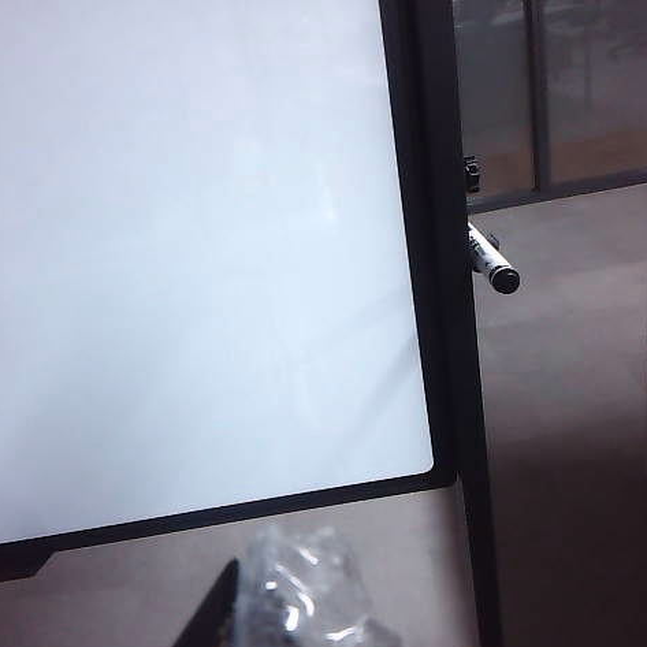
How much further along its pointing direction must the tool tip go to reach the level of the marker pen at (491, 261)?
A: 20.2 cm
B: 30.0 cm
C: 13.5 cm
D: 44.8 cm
B
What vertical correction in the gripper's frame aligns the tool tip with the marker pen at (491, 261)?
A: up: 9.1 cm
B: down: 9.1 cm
B
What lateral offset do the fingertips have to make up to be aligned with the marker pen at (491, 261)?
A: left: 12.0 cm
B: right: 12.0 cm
B
